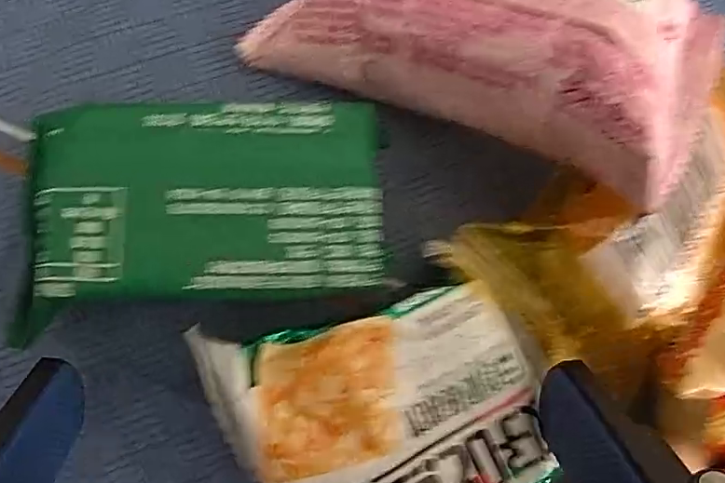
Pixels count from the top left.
If the wrist camera were aimed at the green packet at (x=198, y=218), which way should it pan to aim at the pink packet at (x=486, y=51), left or right?
right
Is the pink packet at (x=486, y=51) most distant from the right or left edge of the photo?
left
A curtain is lowered over the photo from its top edge. Which of the pink packet at (x=486, y=51) or the green packet at (x=198, y=218) gets covered first?
the pink packet
